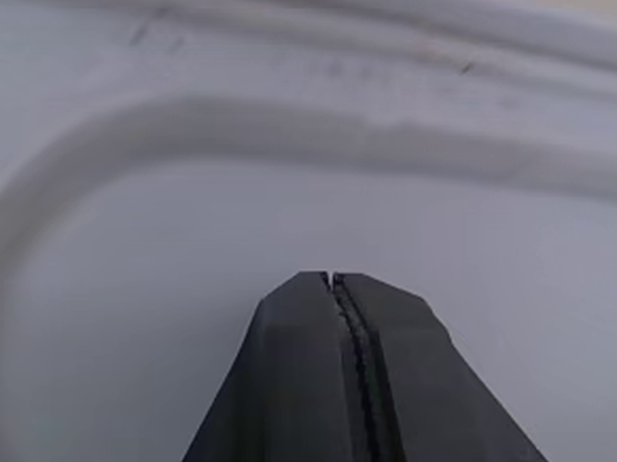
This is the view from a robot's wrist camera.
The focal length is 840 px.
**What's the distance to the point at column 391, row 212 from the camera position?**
11.5 centimeters

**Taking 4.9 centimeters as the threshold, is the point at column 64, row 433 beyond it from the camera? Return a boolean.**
true

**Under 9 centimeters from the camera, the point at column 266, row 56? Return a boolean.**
false

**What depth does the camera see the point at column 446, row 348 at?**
7.5 centimeters

